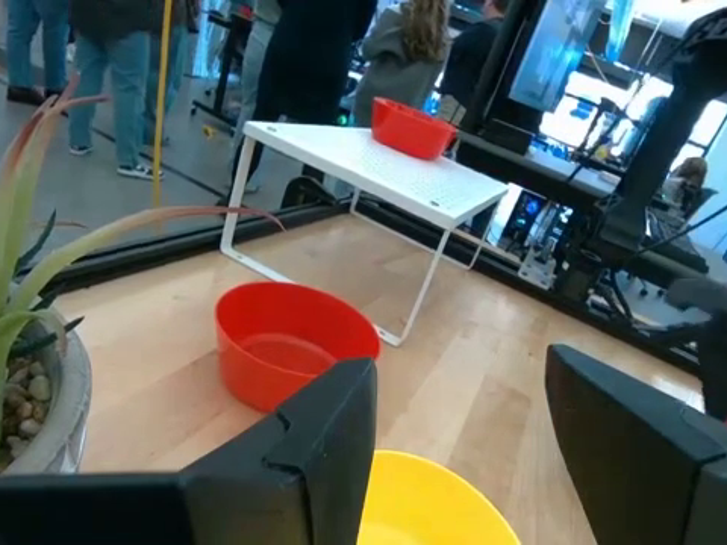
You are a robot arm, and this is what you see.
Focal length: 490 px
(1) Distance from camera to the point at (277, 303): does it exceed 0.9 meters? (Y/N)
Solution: N
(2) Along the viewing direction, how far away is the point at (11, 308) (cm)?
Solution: 18.1 centimeters
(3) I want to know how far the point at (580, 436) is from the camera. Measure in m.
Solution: 0.084 meters
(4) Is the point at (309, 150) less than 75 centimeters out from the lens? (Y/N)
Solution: Y
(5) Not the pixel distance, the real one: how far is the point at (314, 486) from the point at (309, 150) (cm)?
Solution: 40.9 centimeters
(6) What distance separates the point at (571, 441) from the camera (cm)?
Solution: 8.8 centimeters
